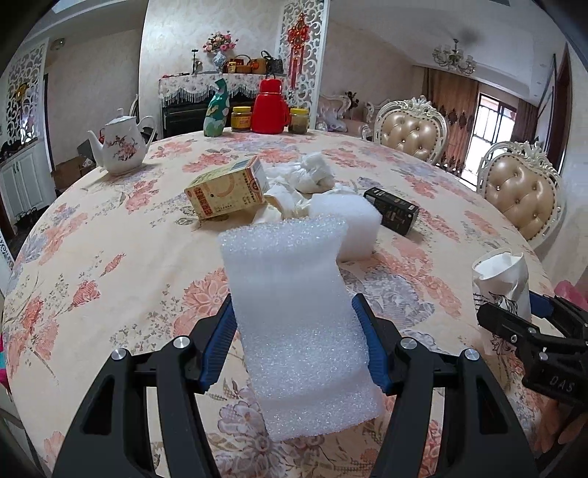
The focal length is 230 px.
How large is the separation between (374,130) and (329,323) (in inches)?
64.85

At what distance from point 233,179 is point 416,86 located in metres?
6.312

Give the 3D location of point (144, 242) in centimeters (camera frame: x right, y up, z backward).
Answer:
(-19.3, 0.1, -24.1)

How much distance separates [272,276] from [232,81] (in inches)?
108.37

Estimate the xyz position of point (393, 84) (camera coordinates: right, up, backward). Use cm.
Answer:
(215.8, 351.1, -374.6)

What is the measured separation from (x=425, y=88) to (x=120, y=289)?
6.439 metres

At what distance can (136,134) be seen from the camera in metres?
0.411

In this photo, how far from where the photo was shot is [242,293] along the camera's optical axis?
102 millimetres

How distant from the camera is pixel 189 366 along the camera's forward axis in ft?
0.206

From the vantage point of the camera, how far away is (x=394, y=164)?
679 mm

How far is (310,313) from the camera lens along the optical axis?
0.327 feet

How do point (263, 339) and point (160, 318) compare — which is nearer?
point (263, 339)

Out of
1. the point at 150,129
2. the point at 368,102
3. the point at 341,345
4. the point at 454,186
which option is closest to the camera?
the point at 341,345

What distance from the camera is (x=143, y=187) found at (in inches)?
14.61

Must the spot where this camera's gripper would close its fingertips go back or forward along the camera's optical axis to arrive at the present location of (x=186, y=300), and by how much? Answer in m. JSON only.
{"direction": "forward", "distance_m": 0.053}

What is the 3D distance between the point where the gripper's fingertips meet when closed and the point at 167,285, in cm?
14.0

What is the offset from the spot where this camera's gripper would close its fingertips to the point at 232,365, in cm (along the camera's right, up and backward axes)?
(-4.6, -5.4, -1.2)

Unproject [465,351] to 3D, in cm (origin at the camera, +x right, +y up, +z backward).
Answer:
(6.4, -4.1, -6.0)

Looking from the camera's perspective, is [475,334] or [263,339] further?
[475,334]

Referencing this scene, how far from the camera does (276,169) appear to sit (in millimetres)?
395

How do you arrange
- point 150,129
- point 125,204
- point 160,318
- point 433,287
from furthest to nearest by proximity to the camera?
point 150,129 → point 125,204 → point 433,287 → point 160,318

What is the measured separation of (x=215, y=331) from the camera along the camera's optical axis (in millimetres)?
80

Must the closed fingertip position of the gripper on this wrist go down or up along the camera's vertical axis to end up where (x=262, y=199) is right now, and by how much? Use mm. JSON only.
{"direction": "up", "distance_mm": 88}

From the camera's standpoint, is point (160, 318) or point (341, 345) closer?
point (341, 345)

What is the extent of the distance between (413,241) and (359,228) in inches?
5.26

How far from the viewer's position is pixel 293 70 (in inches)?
87.06

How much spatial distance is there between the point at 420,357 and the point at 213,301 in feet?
0.564
